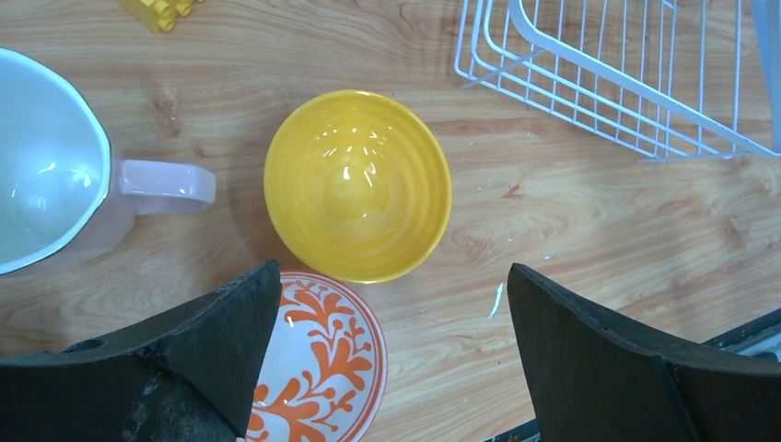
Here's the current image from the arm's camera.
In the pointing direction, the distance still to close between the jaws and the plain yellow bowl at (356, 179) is 12 cm.
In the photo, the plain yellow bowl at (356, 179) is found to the left of the gripper.
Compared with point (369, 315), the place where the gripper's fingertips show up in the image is higher.
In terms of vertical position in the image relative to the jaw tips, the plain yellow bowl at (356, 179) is further up.
